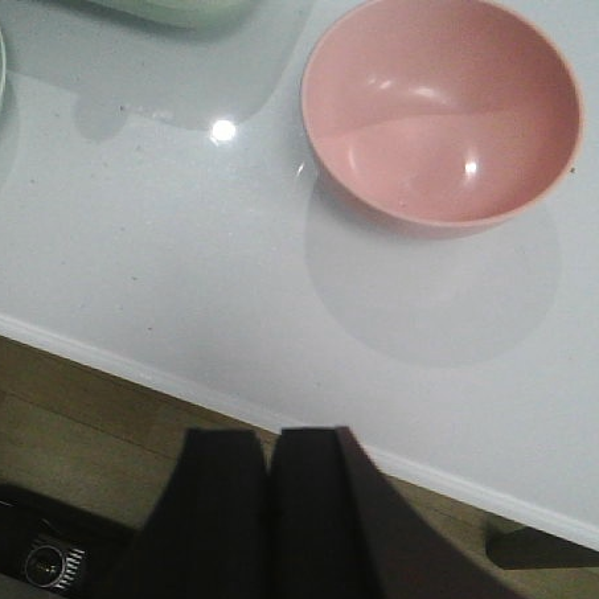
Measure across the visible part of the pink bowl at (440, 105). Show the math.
Physical size ≈ 13.4 cm
Edges: (303, 117), (581, 117)
Size in the image = 581 - 303 = 278 px
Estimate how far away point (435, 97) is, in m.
0.37
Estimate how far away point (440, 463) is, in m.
0.32
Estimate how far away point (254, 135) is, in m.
0.38
